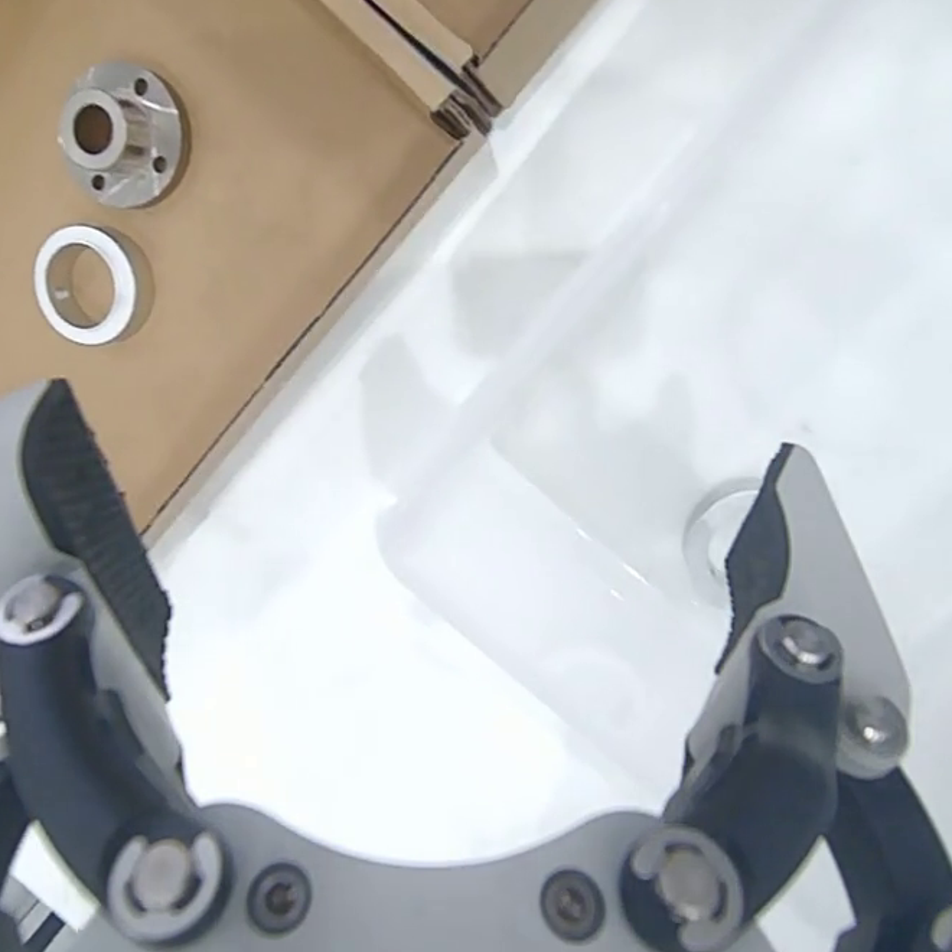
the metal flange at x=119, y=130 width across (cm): 5
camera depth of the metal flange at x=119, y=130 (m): 0.25
